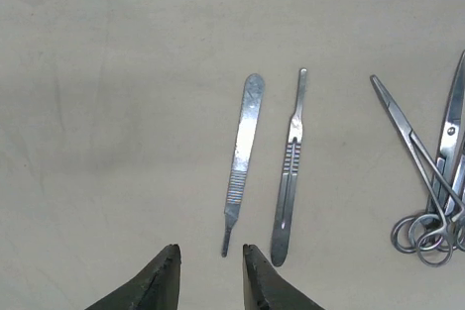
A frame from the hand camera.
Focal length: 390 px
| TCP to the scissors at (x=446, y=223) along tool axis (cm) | 7 |
